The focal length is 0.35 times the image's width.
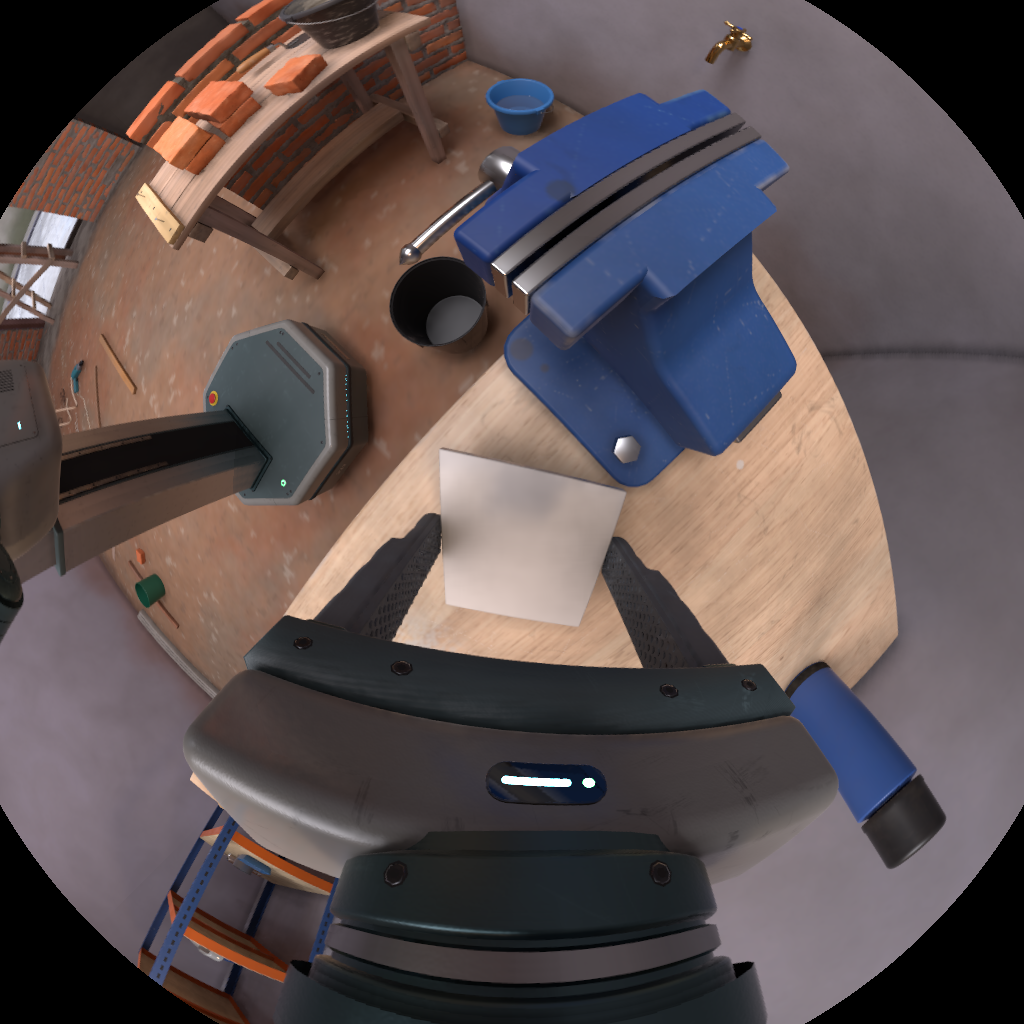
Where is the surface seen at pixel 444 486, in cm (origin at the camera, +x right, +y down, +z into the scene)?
(-3.7, -1.4, 19.1)

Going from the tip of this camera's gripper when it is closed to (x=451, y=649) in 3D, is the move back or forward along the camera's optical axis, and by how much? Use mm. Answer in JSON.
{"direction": "forward", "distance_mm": 67}

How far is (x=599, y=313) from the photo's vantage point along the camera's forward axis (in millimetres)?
92

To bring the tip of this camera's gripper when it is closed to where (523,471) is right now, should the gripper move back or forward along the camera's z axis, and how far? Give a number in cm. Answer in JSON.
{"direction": "back", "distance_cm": 2.0}

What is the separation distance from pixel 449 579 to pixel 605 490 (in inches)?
4.09

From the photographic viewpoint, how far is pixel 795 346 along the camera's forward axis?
7.66 inches

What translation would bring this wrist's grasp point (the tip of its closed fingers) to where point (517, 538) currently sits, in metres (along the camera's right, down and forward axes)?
(-0.004, -0.004, -0.009)

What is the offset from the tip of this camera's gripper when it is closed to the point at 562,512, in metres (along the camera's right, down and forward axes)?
(0.021, -0.019, -0.014)

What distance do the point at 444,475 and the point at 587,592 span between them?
10.8 centimetres

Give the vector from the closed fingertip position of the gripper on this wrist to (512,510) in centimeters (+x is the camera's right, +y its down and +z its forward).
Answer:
(-0.7, -2.0, -1.4)

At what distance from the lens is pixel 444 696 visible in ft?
0.201

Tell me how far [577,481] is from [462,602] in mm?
100

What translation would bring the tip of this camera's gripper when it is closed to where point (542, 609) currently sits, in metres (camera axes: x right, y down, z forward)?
(0.012, 0.040, 0.004)

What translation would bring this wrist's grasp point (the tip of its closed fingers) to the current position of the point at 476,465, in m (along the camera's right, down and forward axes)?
(-0.026, -0.044, -0.020)

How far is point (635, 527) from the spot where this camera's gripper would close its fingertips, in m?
0.087

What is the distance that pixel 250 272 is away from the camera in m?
0.905

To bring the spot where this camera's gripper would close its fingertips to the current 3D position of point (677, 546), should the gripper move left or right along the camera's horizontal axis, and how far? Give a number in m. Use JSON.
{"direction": "right", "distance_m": 0.116}

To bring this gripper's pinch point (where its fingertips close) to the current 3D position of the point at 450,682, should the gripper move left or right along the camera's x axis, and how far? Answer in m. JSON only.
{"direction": "left", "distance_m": 0.019}

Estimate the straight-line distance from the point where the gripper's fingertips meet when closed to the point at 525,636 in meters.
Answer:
0.100

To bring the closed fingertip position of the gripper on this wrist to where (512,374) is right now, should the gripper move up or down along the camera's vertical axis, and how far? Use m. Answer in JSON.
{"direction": "up", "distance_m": 0.106}
